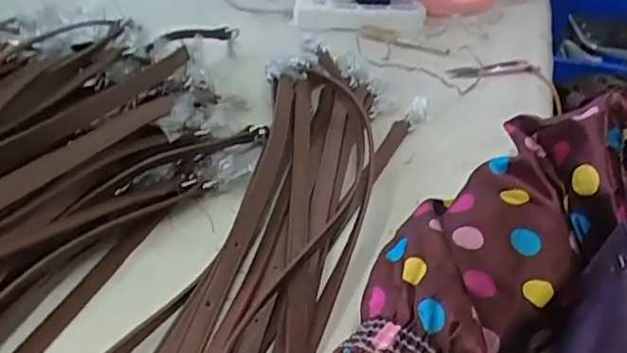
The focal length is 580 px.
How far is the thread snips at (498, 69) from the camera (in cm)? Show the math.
Endpoints: (446, 73), (537, 66)
Physical size ≈ 10.8 cm
Size in pixels = √((537 - 446)² + (73 - 66)²) = 91 px
Distance from the camera = focal length × physical size / size in pixels = 580 × 10.8 / 91 = 68.8 cm
